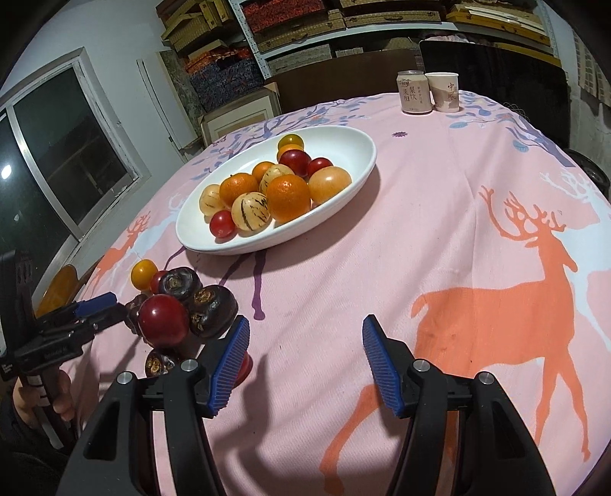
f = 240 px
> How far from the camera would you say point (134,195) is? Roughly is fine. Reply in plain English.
Somewhere near 1110 mm.
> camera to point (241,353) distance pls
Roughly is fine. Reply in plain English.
Depth: 102 mm.
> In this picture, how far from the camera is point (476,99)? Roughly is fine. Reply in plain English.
Around 358 mm.
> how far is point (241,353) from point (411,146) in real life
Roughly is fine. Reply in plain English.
~316 mm
